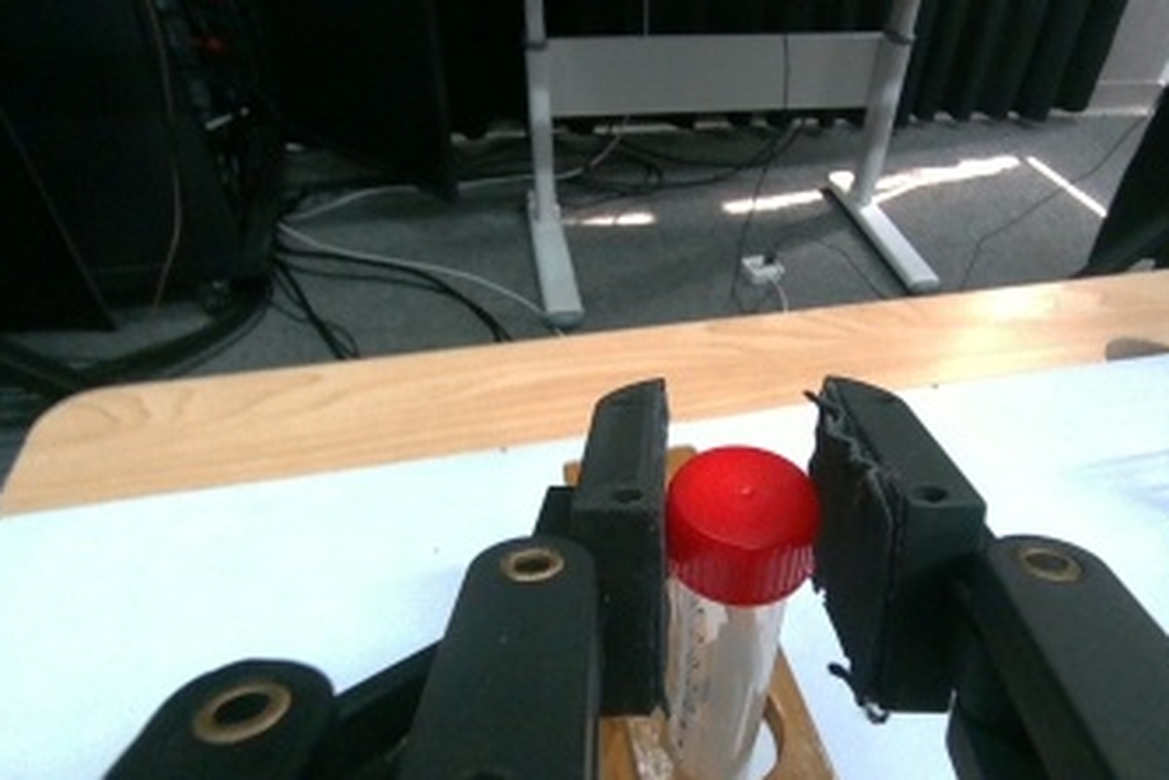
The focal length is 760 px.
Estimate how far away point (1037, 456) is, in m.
0.326
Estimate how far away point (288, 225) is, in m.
1.643
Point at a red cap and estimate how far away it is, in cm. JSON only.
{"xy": [740, 498], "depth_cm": 9.2}
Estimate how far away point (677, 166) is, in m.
1.941
